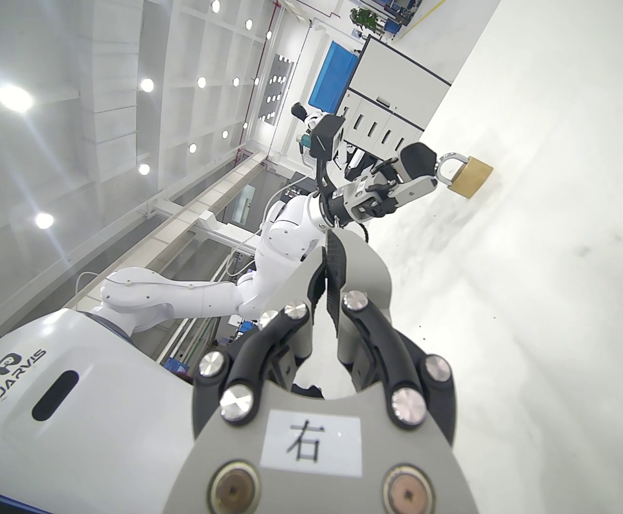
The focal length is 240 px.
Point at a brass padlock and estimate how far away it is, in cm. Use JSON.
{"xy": [472, 174], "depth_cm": 27.5}
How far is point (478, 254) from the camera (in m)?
0.245
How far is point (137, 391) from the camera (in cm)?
35.0
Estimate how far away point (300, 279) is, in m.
0.109
